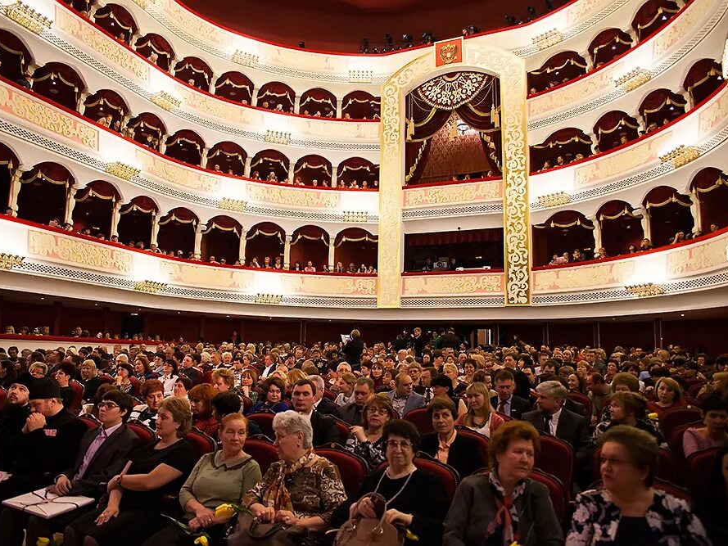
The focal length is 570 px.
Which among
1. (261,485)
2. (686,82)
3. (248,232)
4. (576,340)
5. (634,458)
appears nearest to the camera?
(634,458)

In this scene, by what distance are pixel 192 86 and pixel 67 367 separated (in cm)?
1385

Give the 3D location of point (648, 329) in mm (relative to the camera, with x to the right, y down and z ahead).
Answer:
(7524, 1493, 15270)

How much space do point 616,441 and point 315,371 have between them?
15.6 feet

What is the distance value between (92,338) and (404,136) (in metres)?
11.8

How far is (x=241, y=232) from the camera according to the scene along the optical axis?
19027mm

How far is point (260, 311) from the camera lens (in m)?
17.9

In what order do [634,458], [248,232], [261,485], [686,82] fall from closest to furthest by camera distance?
[634,458], [261,485], [686,82], [248,232]

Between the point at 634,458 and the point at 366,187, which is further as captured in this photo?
the point at 366,187

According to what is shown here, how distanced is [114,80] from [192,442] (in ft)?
46.9

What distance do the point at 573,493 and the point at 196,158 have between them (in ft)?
59.5

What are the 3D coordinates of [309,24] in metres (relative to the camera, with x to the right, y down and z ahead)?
(-2.13, -9.59, 21.95)

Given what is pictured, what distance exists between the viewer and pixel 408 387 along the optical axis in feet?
18.0

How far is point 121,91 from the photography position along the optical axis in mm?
15650

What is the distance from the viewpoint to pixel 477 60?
18649mm

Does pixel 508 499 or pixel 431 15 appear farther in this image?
pixel 431 15

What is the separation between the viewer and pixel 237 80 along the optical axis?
65.9 feet

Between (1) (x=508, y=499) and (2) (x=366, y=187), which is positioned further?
(2) (x=366, y=187)

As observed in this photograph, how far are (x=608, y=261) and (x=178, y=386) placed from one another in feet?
40.0

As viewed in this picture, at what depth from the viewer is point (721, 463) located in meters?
2.53

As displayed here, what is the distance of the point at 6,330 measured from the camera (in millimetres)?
13031

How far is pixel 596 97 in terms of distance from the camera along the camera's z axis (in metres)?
16.5

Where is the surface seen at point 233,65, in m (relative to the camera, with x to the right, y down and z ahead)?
(-4.51, -7.20, 19.58)
